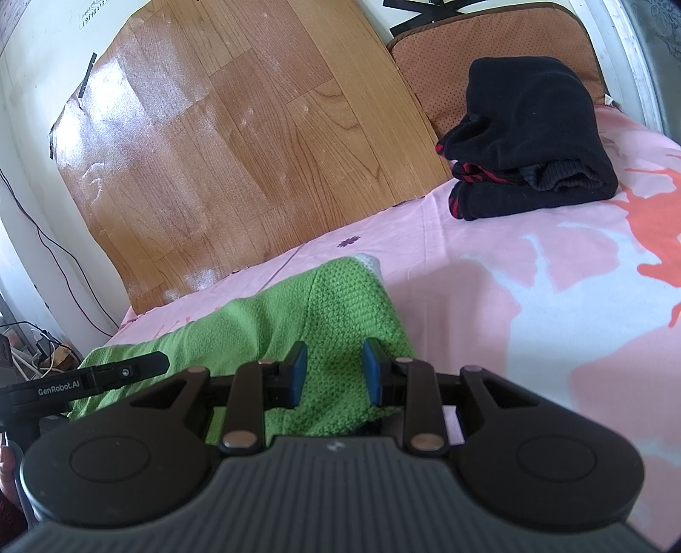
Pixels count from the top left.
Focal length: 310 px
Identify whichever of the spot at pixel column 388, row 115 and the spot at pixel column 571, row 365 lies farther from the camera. It would be the spot at pixel column 388, row 115.
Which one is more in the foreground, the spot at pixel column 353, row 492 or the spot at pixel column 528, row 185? Should be the spot at pixel column 353, row 492.
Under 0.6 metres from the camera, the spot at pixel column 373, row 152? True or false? true
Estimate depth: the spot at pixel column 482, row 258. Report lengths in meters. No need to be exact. It's roughly 0.23 metres from the lens.
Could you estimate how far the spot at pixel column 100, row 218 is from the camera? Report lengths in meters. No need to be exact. I'd estimate 0.61 metres.
